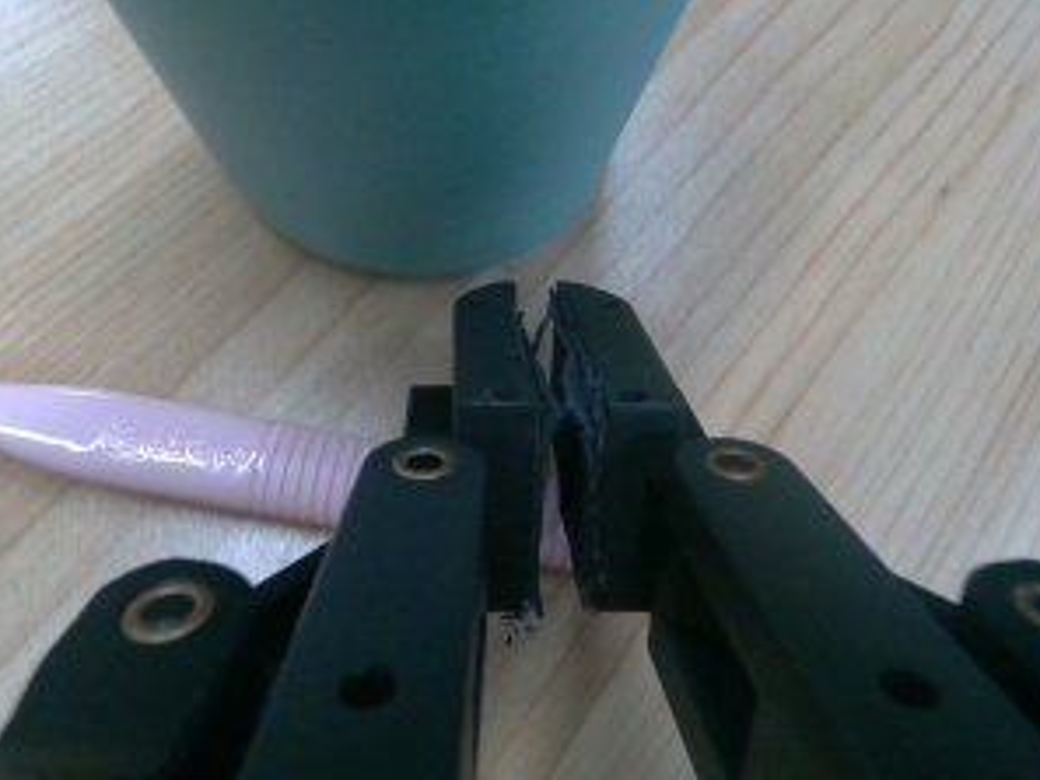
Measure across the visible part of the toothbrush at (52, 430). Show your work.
True size ≈ 1.1 cm
Edges: (46, 465), (60, 389)
Apparent size = √((60 − 46)² + (465 − 389)²) = 77 px
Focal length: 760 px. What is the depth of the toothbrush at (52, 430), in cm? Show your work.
Distance = focal length × true size / apparent size = 760 × 1.1 / 77 = 10.9 cm
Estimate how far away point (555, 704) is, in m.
0.101
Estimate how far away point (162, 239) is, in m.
0.124
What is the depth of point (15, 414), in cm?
10.6
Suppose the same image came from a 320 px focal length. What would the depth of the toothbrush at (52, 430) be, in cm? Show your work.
Distance = focal length × true size / apparent size = 320 × 1.1 / 77 = 4.6 cm
